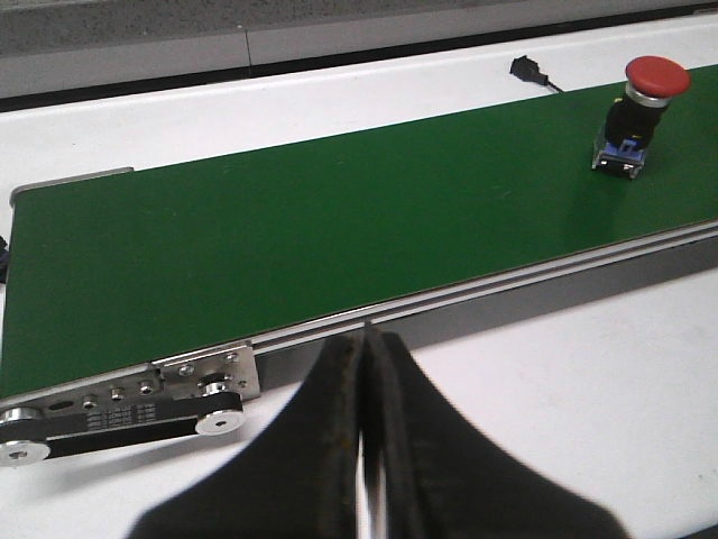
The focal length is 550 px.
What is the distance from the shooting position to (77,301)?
31.5 centimetres

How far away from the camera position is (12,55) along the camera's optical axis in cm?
48.4

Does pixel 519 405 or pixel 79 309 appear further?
pixel 519 405

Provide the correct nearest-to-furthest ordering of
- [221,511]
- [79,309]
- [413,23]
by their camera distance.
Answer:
[221,511]
[79,309]
[413,23]

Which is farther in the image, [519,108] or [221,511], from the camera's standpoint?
[519,108]

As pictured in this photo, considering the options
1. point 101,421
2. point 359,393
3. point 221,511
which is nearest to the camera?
point 221,511

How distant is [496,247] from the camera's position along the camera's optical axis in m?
0.35

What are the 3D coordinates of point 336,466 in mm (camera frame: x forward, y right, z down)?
(69, -3, 28)

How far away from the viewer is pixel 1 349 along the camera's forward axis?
0.982 feet

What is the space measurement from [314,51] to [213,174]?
9.66 inches

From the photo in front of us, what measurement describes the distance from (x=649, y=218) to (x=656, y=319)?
8.2 centimetres

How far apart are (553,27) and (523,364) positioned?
1.402 ft

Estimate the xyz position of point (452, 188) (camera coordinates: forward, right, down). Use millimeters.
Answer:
(378, 64, -39)

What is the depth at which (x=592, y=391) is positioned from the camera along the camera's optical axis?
36.2 centimetres

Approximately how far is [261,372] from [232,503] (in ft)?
1.02

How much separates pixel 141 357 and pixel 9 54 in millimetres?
349

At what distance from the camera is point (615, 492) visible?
32.4 cm

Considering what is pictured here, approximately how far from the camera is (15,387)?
281 millimetres

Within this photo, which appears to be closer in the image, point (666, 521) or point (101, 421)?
point (101, 421)

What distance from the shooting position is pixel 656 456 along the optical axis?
0.34m

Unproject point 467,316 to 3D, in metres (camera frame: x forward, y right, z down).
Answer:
(0.392, 0.076, 0.051)

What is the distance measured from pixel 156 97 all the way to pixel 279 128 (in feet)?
0.42

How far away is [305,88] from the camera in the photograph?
0.56m
